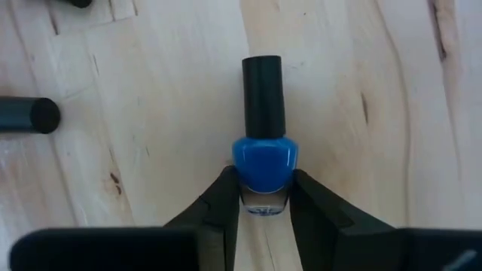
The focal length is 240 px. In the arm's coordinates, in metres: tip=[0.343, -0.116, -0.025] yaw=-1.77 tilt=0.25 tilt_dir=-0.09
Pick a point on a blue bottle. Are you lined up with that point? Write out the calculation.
Blue bottle: pixel (265, 151)
Spot straight below the gripper: (264, 177)
Offset right in the picture ≈ -0.002 m
Offset up in the picture ≈ 0.016 m
Picture right, in the arm's axes = (cos(yaw), sin(yaw)) = (cos(-1.77), sin(-1.77)) = (-0.198, -0.980)
Picture up, in the arm's axes = (-sin(yaw), cos(yaw)) = (0.980, -0.198)
Move = offset right × picture right + offset up × picture up = -0.002 × (-0.198, -0.980) + 0.016 × (0.980, -0.198) = (0.016, -0.001) m
Goal = tip + move = (0.343, -0.116) + (0.016, -0.001) = (0.359, -0.117) m
Distance to move = √(0.016² + (-0.001)²) = 0.016 m
Lined up (within 0.02 m)? 0.016 < 0.02, so yes
